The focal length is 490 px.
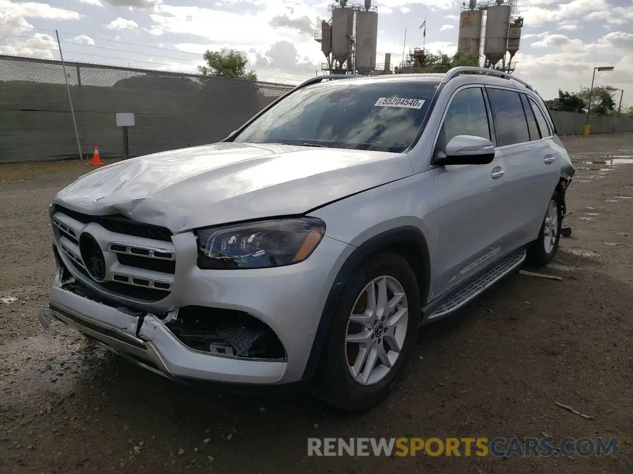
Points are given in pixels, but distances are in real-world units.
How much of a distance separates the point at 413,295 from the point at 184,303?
1.27 metres

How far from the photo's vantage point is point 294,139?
337 cm

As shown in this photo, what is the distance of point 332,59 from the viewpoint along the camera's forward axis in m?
60.2

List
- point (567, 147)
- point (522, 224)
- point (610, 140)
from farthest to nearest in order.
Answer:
point (610, 140)
point (567, 147)
point (522, 224)

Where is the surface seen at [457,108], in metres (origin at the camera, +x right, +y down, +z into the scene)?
(0.95, -0.87, 3.34)

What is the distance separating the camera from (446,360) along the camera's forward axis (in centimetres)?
321

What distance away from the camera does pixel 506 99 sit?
4.19 m

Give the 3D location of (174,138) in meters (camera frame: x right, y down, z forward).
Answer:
(-4.48, -3.11, 15.59)

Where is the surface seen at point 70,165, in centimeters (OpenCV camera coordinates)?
(-646, -189, 1296)

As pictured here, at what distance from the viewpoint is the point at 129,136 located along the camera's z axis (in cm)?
1450

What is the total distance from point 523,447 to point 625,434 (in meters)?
0.56

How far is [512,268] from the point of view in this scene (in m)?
4.10

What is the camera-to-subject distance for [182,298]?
80.1 inches

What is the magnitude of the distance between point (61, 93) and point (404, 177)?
1312 centimetres

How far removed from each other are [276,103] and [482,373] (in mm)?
2663

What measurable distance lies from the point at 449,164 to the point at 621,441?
1690 millimetres

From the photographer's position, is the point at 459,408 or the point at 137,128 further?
the point at 137,128

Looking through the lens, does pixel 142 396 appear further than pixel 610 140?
No

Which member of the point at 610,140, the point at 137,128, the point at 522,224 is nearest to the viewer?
the point at 522,224

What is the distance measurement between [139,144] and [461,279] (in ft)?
43.9

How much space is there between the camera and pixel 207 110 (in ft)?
53.0

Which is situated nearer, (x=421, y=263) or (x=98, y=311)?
(x=98, y=311)

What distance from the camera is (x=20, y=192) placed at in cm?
898
